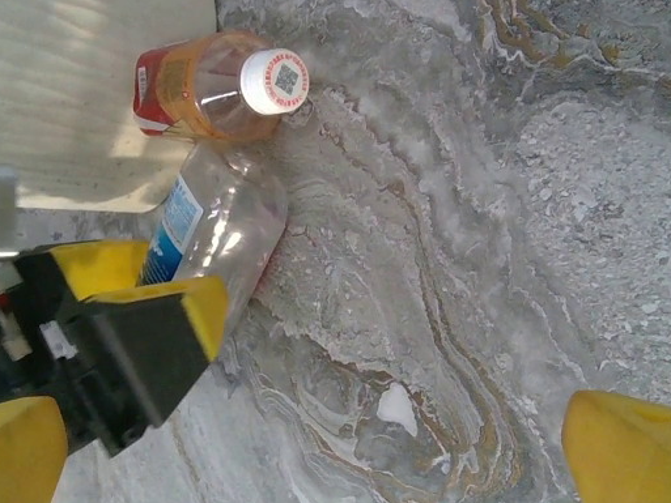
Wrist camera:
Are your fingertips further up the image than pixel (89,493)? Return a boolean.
True.

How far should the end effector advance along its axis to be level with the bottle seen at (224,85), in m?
Roughly 0.19 m.

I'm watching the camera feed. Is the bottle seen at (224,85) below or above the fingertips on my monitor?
Above.

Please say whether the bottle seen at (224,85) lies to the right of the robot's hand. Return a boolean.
False

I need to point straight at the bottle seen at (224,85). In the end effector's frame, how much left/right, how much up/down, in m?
Left 0.04 m; up 0.03 m.

